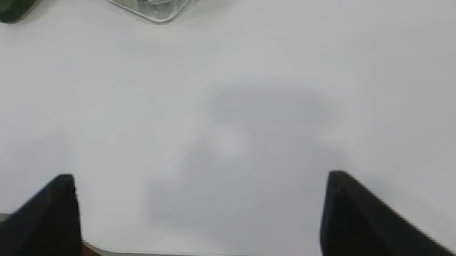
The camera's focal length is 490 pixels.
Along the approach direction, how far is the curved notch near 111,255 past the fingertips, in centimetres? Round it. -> ~17 cm
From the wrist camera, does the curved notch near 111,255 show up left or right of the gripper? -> Left
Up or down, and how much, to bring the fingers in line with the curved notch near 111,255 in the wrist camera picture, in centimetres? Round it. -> Down by 17 cm
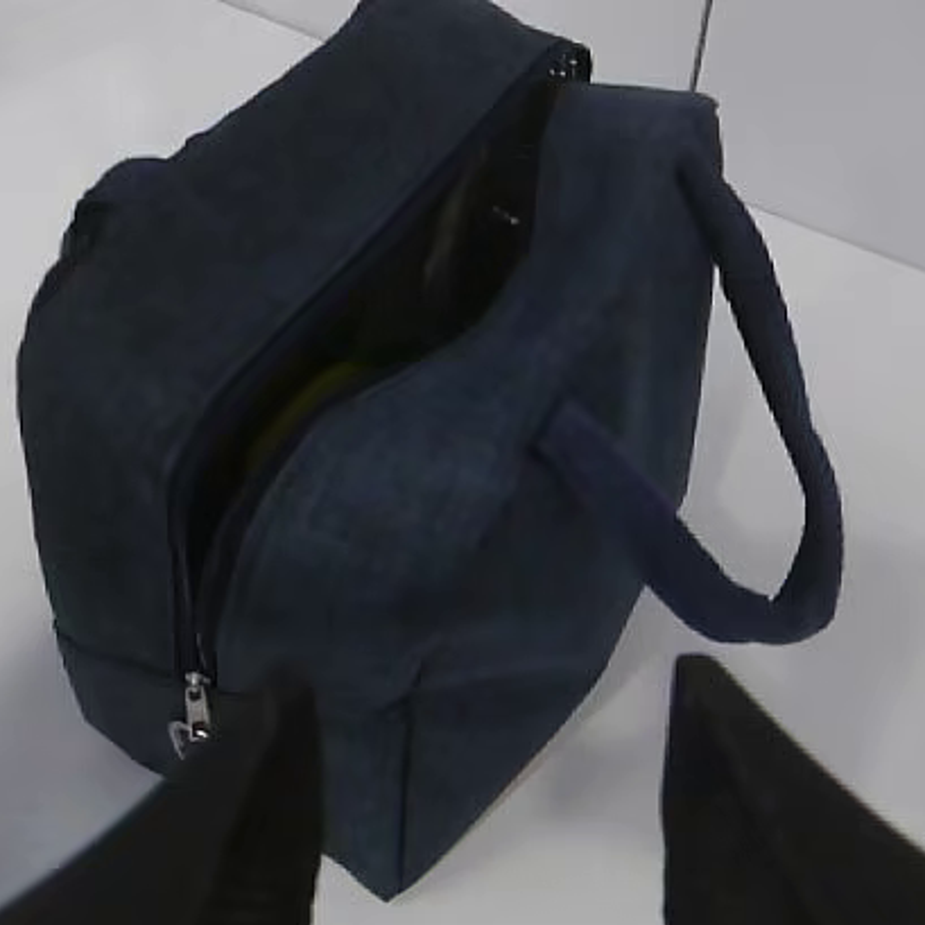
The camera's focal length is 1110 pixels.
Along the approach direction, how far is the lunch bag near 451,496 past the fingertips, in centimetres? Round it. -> ~11 cm
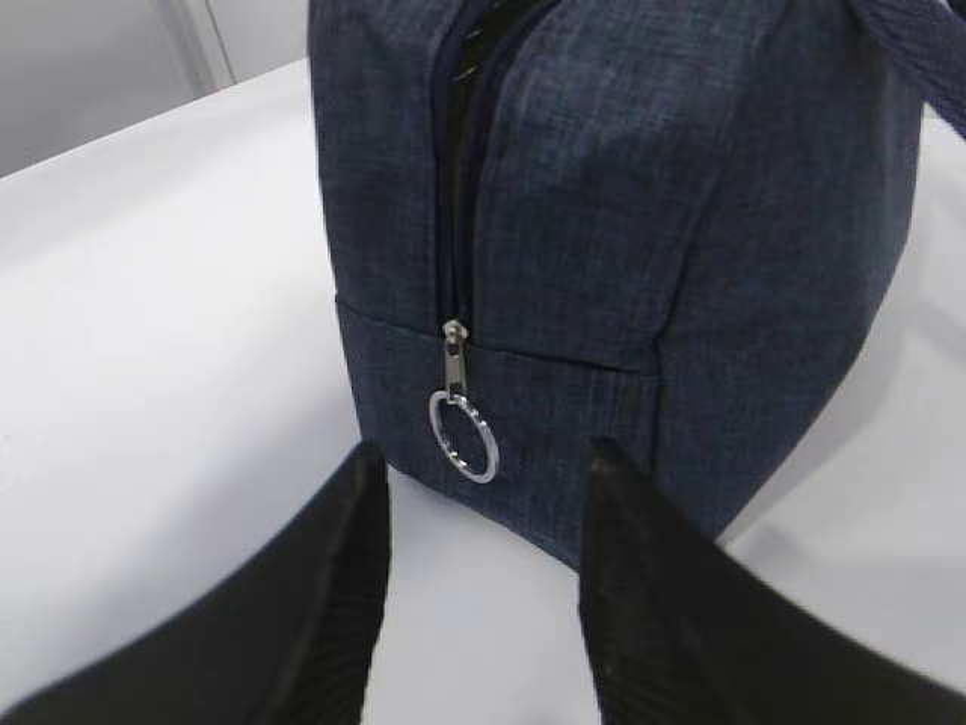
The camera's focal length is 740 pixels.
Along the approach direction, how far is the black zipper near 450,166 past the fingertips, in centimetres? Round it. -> ~8 cm
